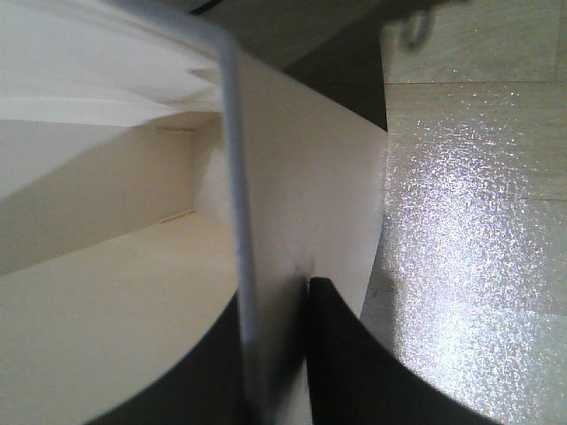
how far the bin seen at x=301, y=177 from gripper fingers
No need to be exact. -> 4 centimetres
